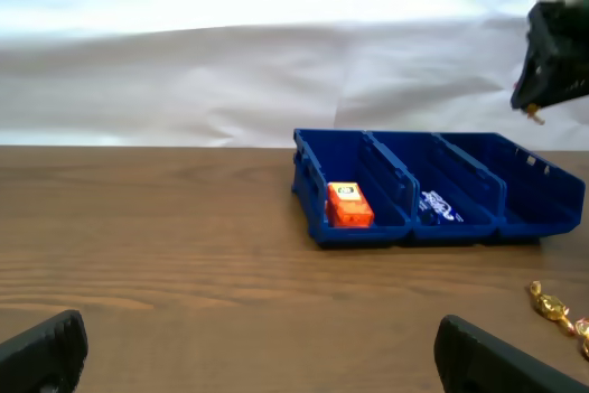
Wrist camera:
gripper approach distance the loose gold candies located at (575, 329): 18.1 cm
gripper lateral delta to the loose gold candies located at (575, 329): right by 27.2 cm
